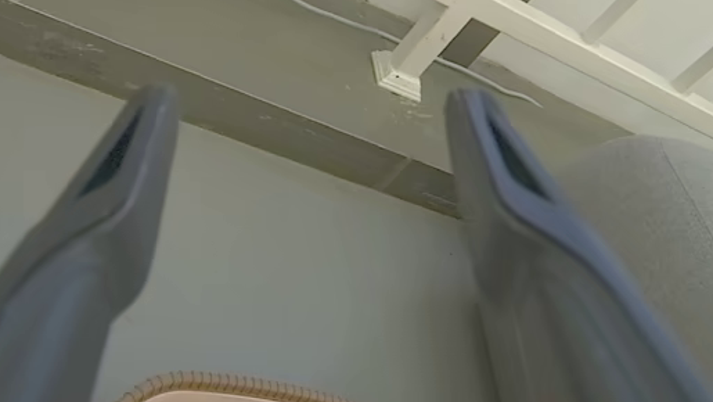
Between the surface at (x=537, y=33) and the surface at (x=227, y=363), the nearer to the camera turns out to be the surface at (x=227, y=363).
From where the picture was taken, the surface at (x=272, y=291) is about 72.1 centimeters away.
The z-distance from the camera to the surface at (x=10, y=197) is 60.2 centimeters.
